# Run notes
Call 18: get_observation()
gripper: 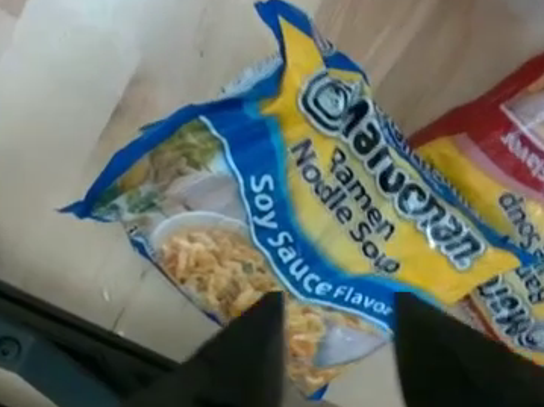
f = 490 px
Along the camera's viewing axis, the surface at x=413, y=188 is 14 centimeters out.
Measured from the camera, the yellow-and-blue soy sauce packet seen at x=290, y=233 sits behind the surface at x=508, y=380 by 8 centimeters.
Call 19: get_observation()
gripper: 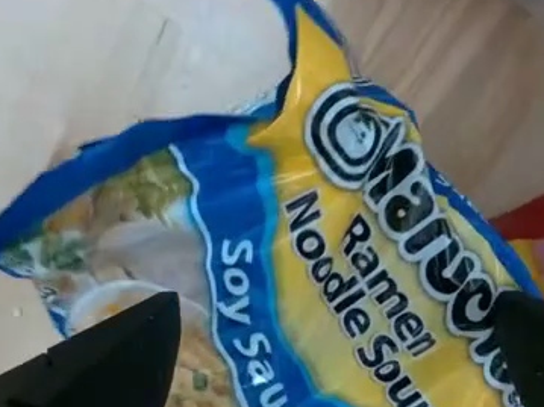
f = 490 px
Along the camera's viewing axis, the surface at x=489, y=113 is 13 centimeters out.
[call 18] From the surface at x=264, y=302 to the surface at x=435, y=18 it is 15 centimeters.
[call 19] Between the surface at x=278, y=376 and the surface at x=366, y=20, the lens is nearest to the surface at x=278, y=376.
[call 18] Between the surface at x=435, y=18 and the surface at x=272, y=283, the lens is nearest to the surface at x=272, y=283.
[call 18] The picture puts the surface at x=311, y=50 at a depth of 13 centimeters.
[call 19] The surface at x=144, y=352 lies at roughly 9 centimeters from the camera.
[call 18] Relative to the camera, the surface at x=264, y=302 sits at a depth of 10 centimeters.
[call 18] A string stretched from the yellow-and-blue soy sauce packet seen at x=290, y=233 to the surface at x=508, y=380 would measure 9 centimeters.
